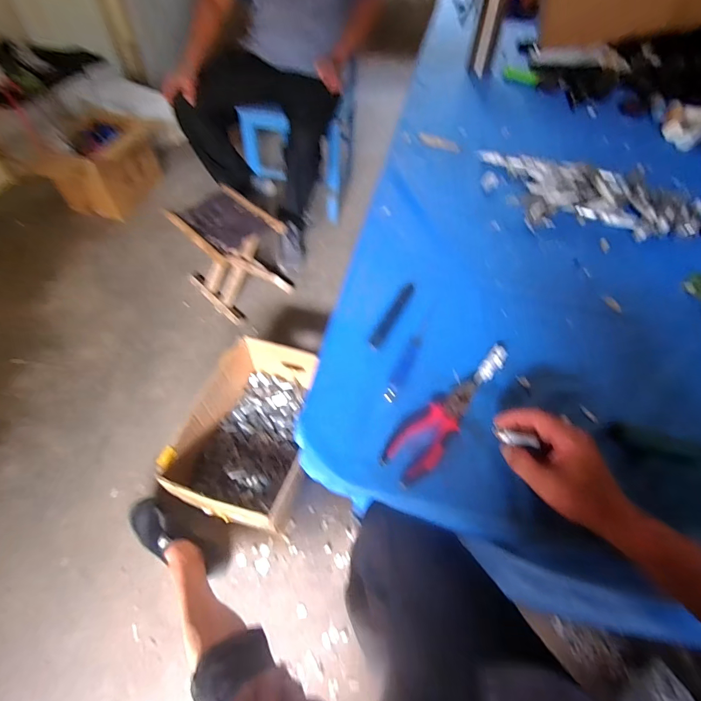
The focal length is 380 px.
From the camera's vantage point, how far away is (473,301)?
0.608 meters

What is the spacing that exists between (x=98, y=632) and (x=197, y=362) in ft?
2.449

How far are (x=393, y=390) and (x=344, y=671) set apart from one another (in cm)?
73.5

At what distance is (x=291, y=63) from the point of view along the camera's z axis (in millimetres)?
1258

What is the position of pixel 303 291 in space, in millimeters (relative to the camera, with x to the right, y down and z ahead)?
(-178, -224, 1454)

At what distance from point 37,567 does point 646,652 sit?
1.410 meters

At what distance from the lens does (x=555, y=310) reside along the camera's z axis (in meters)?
0.597

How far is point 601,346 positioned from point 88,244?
6.605 ft

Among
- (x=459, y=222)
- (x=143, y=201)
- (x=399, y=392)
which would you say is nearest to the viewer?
(x=399, y=392)

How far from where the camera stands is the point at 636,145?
34.88 inches

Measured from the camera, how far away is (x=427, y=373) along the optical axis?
51.0 cm

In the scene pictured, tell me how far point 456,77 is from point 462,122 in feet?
1.056

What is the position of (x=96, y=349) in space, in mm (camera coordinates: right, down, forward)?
(-871, -3, 1304)

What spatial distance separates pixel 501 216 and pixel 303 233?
0.984 m

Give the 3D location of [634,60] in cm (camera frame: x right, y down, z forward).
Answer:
(83.5, -85.5, 112.0)

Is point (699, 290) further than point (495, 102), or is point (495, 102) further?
point (495, 102)

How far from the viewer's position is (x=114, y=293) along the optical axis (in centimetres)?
148.6

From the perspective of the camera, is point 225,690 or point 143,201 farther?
point 143,201

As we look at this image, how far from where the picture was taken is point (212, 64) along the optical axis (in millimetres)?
1307

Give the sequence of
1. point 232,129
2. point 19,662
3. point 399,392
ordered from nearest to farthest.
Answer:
point 399,392, point 19,662, point 232,129

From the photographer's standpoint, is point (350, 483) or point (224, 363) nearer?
point (350, 483)

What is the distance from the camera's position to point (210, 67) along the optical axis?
1305 mm

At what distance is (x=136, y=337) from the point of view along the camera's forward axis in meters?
1.337
